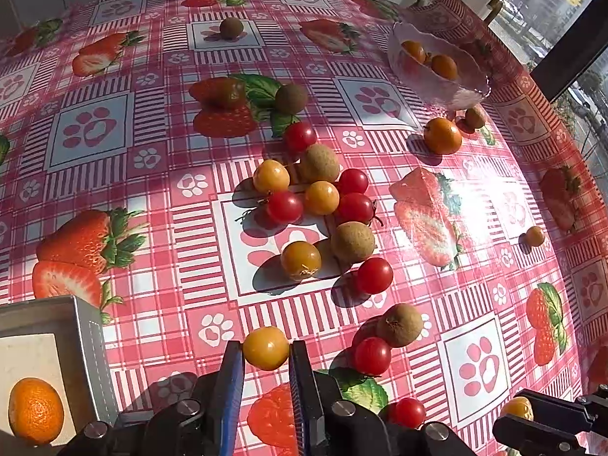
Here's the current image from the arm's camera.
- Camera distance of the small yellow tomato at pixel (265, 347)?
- About 11.5cm.
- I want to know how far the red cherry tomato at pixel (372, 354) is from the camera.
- Approximately 15.9cm.
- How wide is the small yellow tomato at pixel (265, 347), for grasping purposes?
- Around 1.8cm, I'd say.
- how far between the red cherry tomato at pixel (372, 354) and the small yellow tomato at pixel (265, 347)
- It comes to 7.6cm.
